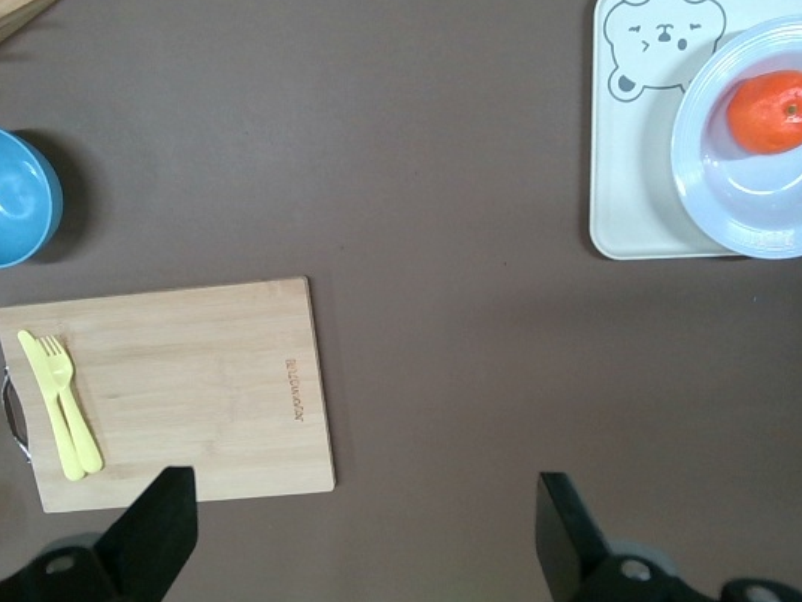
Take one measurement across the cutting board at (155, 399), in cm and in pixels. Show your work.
True size ≈ 33.3 cm
Opposite edges: (19, 414), (322, 383)
Apparent size = √((322 - 19)² + (414 - 383)²) = 305 px
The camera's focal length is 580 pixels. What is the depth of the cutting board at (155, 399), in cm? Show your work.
Depth = focal length · true size / apparent size = 580 · 33.3 / 305 = 63.3 cm
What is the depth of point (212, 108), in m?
0.567
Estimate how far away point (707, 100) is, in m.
0.557
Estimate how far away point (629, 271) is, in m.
0.595
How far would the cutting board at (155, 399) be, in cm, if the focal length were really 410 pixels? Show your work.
Depth = focal length · true size / apparent size = 410 · 33.3 / 305 = 44.8 cm
